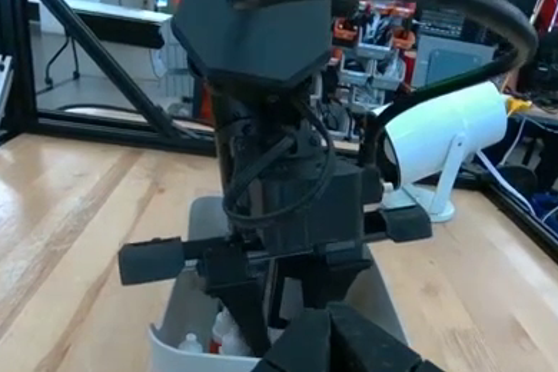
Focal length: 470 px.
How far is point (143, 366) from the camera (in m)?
0.318
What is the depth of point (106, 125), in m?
0.729
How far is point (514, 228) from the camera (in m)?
0.633
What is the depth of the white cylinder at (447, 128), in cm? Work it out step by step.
Real span ≈ 15.5 cm
Opposite edges: (389, 158), (504, 100)
Span in pixels = sqrt((504 - 389)^2 + (158 - 100)^2) = 129 px
Distance = focal length * real span / span in pixels = 470 * 15.5 / 129 = 56.5 cm
